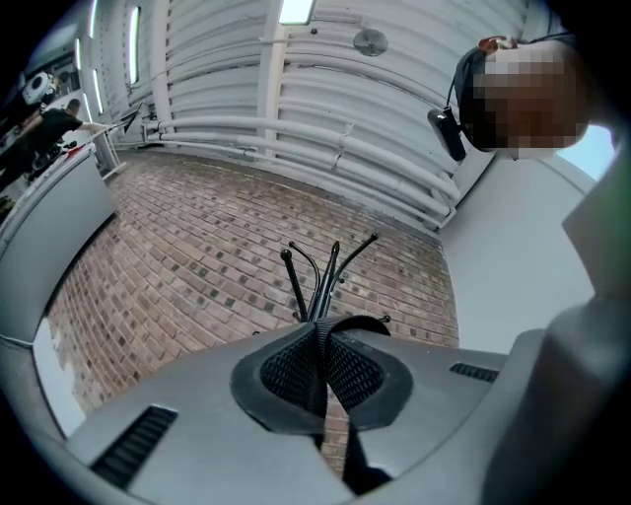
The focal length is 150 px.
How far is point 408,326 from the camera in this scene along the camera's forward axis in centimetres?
65.3

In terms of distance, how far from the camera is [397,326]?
0.646 meters

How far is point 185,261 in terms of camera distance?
0.618 m

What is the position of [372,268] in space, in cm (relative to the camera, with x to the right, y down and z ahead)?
(33.3, 10.5, 83.3)

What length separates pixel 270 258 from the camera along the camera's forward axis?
2.417 ft

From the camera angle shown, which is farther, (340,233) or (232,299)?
(340,233)

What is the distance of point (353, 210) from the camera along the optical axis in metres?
1.152

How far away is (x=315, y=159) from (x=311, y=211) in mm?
427

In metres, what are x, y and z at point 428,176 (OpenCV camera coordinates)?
(0.799, -0.529, 0.836)

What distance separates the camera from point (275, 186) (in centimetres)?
113.3

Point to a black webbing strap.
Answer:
(319, 379)

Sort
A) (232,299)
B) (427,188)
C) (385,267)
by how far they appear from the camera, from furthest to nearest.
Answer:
(427,188)
(385,267)
(232,299)

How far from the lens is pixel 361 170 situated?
994 mm

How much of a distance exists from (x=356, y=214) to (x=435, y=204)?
25.51 inches

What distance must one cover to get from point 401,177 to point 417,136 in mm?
403

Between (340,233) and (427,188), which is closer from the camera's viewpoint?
(340,233)

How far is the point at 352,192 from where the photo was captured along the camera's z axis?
1251 millimetres

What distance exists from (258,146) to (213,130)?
0.903 metres
